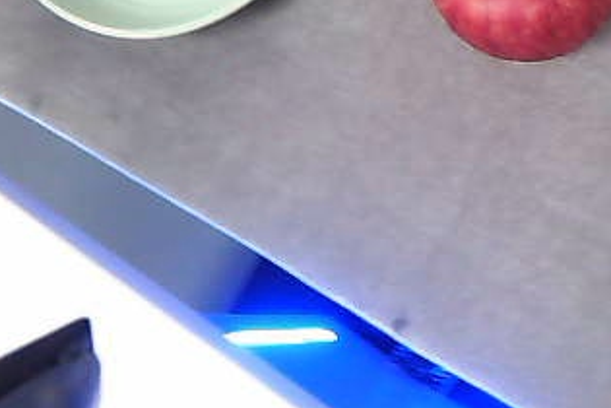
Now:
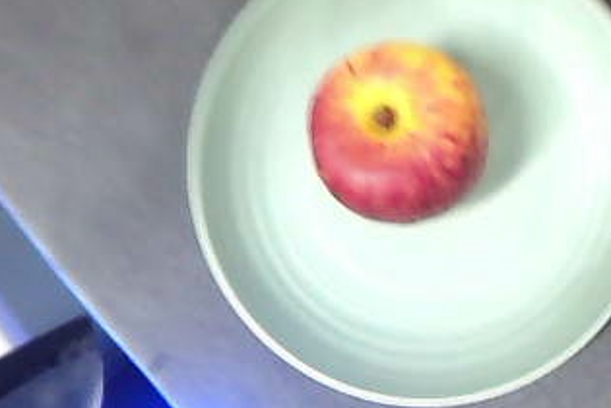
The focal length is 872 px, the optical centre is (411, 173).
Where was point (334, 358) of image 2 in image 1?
[149, 20]
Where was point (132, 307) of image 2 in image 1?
[6, 67]
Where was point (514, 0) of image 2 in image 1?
out of view
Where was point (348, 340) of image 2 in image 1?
[161, 5]
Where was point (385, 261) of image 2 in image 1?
out of view
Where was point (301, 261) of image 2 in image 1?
out of view
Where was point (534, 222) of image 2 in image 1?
out of view
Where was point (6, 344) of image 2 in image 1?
out of view
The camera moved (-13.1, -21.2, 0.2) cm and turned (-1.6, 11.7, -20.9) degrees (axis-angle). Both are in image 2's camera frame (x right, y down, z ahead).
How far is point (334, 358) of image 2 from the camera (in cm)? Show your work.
Match in image 1: (149, 20)
Lens distortion: small
Without the rotation = (149, 20) rotated by (1.6, -11.7, 20.9) degrees = (27, -143)
Shift in y = -143 - 358 = -501 px
Pixels from centre = -143 - 173 = -316 px
Depth = (focal length * move down - pixels from centre * move ahead) / shift = (872 * (-21.2) - (-316) * 0.2) / (-501) = (-18486.4 - (-63.2)) / (-501) = -18423.2 / (-501) = 36.8 cm
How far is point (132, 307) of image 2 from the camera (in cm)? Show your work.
Match in image 1: (6, 67)
Lens distortion: small
Without the rotation = (6, 67) rotated by (1.6, -11.7, 20.9) degrees = (-154, -162)
Shift in y = -162 - 307 = -469 px
Pixels from centre = -162 - 173 = -335 px
Depth = (focal length * move down - pixels from centre * move ahead) / shift = (872 * (-21.2) - (-335) * 0.2) / (-469) = (-18486.4 - (-67)) / (-469) = -18419.4 / (-469) = 39.3 cm
